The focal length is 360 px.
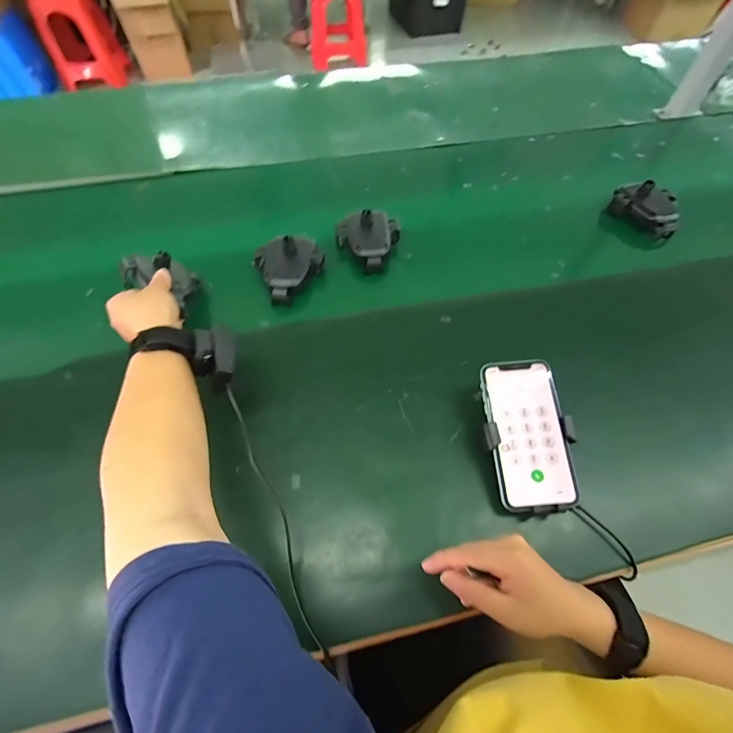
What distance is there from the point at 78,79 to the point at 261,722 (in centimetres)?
271.8

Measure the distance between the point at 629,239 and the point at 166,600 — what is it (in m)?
0.777

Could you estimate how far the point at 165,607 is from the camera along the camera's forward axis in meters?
0.181

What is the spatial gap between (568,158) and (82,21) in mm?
2375

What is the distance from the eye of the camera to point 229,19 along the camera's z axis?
1.955 m

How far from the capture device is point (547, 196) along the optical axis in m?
0.646

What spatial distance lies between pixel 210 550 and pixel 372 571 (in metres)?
0.181

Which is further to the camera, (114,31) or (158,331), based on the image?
(114,31)

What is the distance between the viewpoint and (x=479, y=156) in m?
0.636

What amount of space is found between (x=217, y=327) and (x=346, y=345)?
156 mm

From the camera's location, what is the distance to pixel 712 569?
65.4 centimetres

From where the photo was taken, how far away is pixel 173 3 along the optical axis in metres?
1.796

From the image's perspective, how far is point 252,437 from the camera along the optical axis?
410mm

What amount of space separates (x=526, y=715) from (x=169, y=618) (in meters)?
0.211

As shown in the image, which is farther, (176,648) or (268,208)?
(268,208)

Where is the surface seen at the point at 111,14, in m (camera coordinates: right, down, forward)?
(-1.212, -1.673, 1.710)

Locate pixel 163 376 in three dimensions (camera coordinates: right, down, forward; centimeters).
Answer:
(-17.1, 0.9, 30.3)

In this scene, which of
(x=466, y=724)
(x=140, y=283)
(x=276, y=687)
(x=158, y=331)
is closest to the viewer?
(x=276, y=687)

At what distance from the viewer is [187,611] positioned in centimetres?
18.0

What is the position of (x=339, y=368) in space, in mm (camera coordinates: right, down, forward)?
(-34, 2, 455)

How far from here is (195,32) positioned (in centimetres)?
202.5

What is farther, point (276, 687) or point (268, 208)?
point (268, 208)

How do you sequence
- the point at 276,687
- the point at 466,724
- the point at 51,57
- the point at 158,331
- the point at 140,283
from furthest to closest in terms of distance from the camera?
the point at 51,57, the point at 140,283, the point at 158,331, the point at 466,724, the point at 276,687
